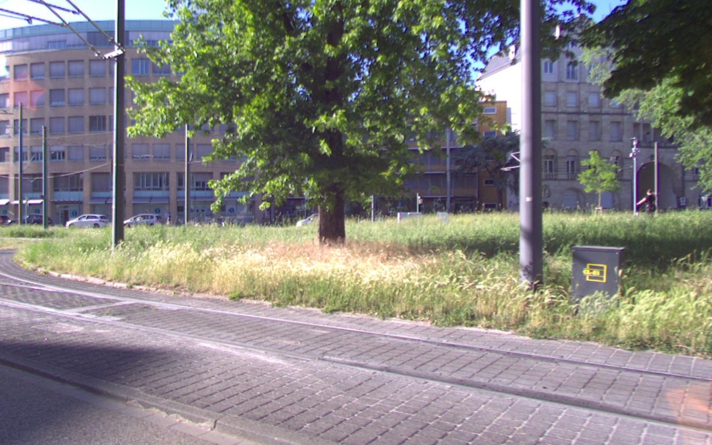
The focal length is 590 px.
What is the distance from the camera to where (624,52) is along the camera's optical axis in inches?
435

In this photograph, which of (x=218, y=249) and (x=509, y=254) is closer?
(x=509, y=254)

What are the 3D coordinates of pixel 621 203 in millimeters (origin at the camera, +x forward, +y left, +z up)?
(78146, -32321, 2387)

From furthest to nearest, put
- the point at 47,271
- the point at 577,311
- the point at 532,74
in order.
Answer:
the point at 47,271 → the point at 532,74 → the point at 577,311

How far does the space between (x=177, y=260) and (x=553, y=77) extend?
72238mm

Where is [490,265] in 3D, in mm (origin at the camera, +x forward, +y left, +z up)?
(9476, -2037, -635)

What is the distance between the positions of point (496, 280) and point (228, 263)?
4.85m

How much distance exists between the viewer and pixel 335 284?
9.18m

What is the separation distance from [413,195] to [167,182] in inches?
2515

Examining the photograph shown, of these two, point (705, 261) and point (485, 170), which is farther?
point (485, 170)

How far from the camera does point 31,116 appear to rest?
234ft

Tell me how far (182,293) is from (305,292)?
2.36m

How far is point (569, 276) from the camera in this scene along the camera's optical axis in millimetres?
8534

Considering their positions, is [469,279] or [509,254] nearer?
[469,279]

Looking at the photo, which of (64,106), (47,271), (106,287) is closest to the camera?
(106,287)

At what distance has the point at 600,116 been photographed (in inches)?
3042

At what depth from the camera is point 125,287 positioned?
10956 millimetres

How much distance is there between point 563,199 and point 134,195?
175 ft

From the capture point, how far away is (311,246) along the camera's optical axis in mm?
13124

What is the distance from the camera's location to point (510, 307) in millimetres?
8023

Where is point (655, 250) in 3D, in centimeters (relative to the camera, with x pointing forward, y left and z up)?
(1172, -543, -49)

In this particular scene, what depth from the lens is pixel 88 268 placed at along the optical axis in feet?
41.6

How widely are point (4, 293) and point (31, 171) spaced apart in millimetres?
71232
